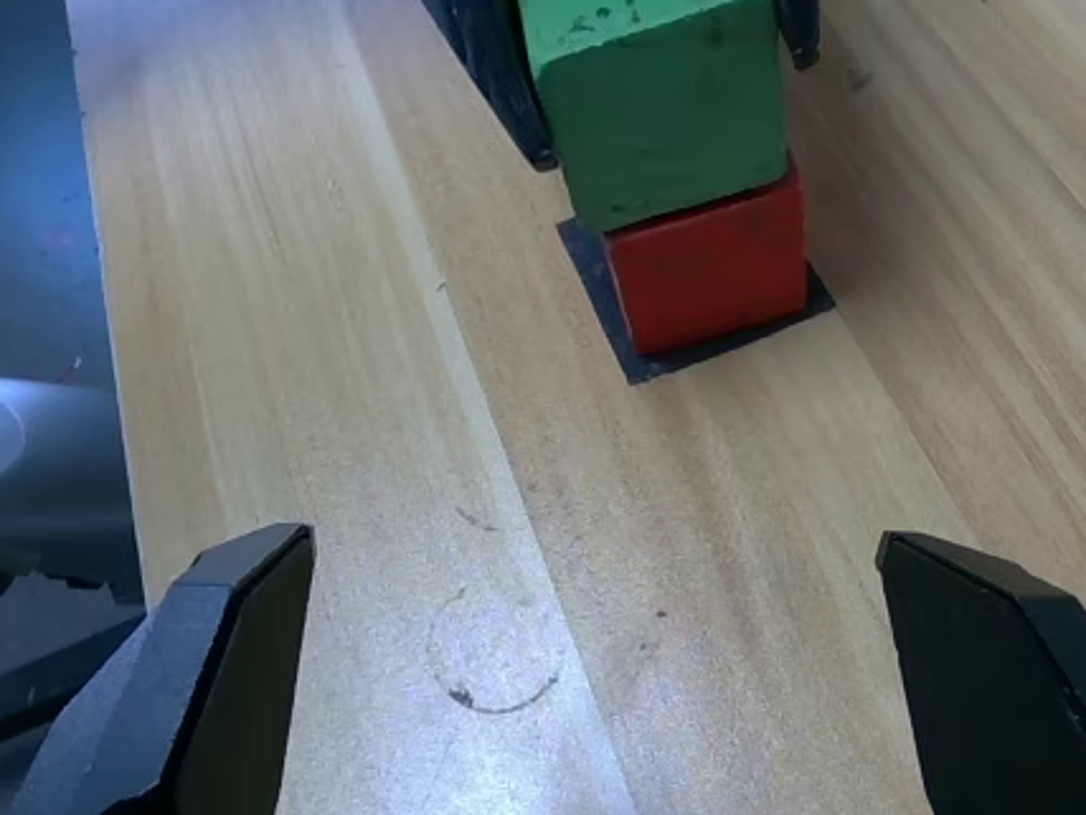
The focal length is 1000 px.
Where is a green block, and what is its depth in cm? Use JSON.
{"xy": [648, 13], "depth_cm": 15.7}
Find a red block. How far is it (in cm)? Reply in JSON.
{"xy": [706, 272], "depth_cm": 20.1}
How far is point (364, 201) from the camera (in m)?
0.27
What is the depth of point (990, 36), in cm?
24.1
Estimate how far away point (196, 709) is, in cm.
8.9
